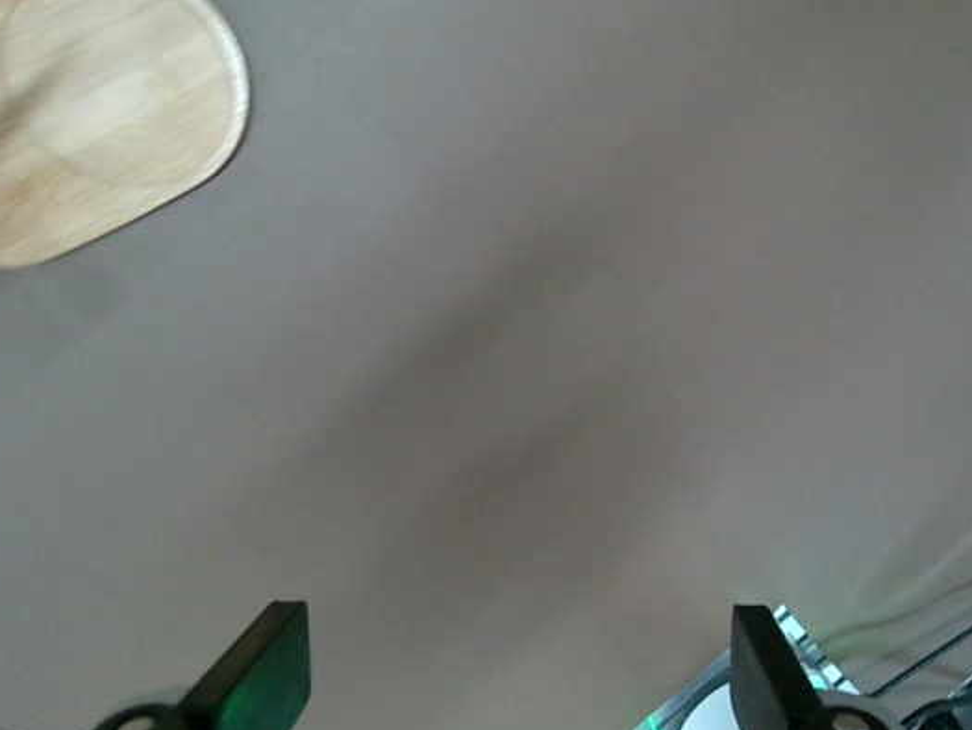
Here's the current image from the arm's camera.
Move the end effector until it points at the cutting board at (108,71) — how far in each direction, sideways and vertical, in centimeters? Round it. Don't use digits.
Twenty-six centimetres left, twenty centimetres up.

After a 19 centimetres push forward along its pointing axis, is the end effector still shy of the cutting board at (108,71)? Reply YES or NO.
YES.

